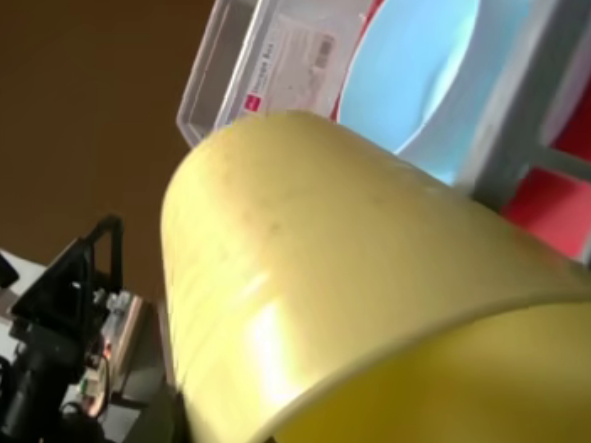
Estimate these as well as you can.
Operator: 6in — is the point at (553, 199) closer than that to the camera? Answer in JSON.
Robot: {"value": false}
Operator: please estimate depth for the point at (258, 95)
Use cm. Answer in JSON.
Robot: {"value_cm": 44.0}
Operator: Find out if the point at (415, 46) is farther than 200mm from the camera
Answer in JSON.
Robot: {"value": true}
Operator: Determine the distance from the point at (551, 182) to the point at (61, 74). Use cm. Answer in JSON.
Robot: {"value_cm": 87.7}
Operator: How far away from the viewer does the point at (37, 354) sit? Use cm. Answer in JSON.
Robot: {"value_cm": 42.6}
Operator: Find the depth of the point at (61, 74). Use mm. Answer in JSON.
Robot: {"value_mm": 914}
